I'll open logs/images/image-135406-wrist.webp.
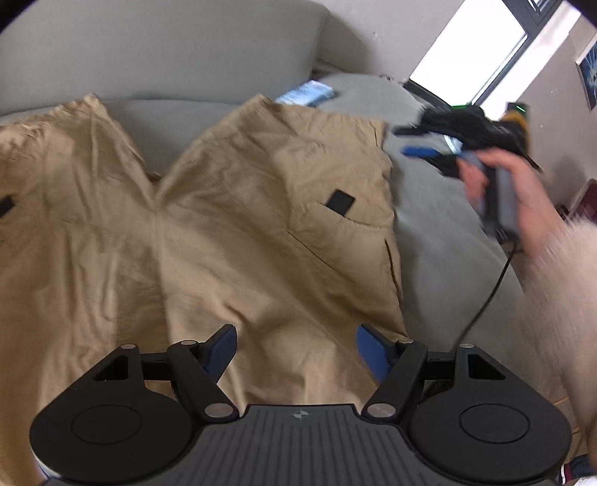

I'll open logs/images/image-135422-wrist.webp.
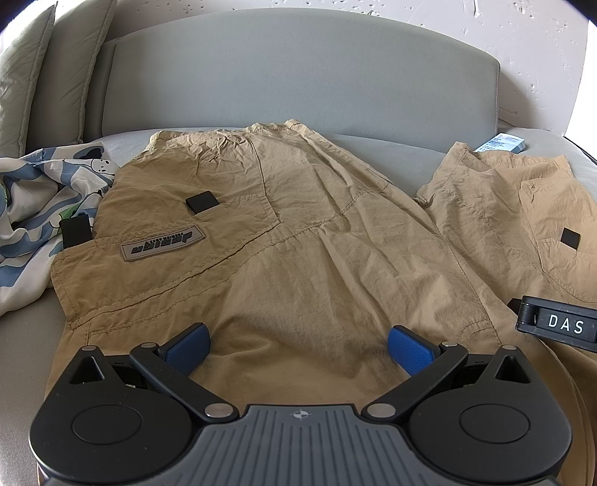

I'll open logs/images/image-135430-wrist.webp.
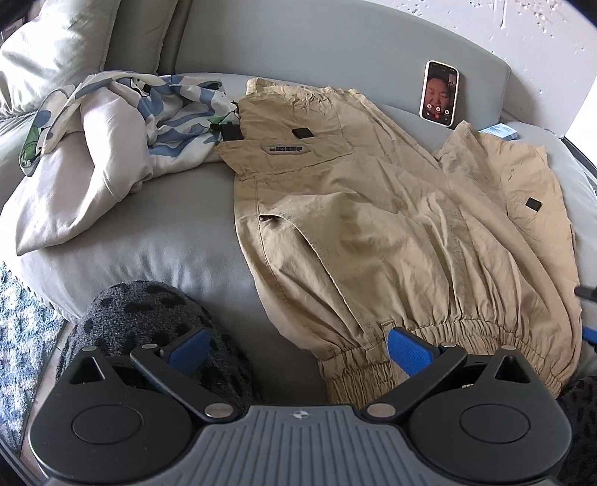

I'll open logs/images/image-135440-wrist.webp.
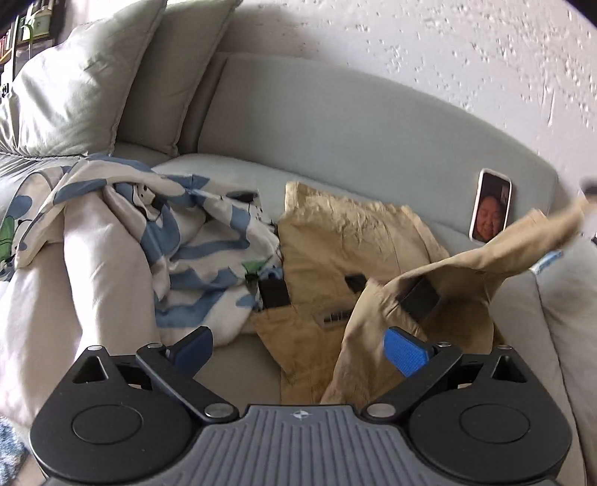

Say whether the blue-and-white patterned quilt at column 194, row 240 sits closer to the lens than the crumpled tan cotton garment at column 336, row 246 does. yes
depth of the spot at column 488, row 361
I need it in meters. 0.074 m
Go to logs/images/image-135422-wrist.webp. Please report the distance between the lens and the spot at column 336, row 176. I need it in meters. 0.242 m
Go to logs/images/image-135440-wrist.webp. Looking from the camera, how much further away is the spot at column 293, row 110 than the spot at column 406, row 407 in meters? 0.480 m
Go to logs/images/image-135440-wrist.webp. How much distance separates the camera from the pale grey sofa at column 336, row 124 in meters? 0.528 m
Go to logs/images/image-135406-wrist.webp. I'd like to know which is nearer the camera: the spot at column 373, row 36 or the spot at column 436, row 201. the spot at column 436, row 201
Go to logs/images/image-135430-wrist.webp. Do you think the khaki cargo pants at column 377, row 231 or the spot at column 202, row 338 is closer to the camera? the spot at column 202, row 338
